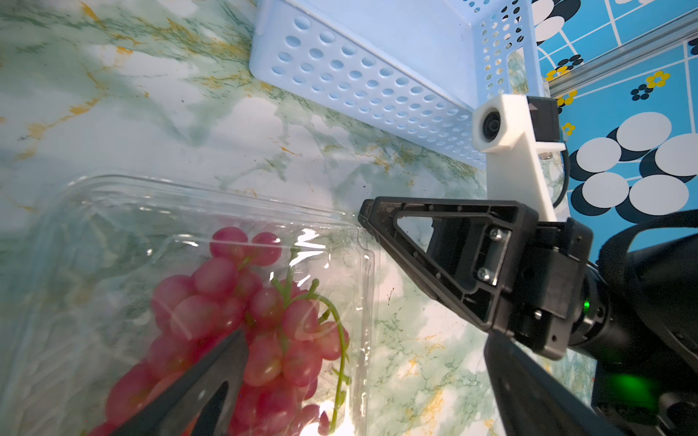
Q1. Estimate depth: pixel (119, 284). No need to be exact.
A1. about 13 cm

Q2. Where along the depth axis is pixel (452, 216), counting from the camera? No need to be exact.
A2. about 13 cm

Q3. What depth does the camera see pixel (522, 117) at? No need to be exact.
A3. about 16 cm

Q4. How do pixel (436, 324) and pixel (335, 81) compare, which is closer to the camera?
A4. pixel (335, 81)

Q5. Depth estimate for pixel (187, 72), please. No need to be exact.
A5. about 16 cm

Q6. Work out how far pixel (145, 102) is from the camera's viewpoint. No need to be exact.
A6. about 14 cm

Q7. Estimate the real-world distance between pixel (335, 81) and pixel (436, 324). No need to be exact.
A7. about 24 cm

